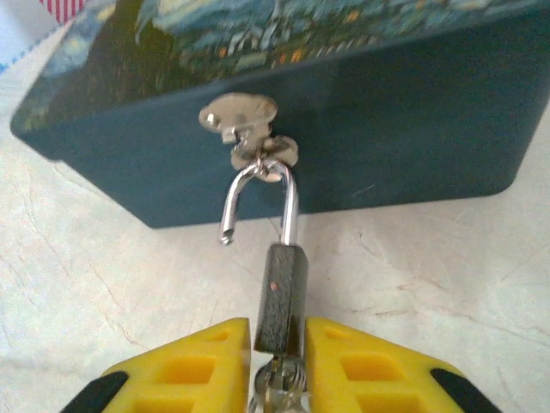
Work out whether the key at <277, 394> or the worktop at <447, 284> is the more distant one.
worktop
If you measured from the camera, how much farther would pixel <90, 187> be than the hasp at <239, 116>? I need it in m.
0.115
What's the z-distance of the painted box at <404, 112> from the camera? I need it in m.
0.092
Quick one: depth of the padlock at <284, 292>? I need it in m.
0.090
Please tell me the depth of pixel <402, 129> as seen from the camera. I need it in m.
0.098
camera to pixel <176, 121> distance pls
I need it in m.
0.101
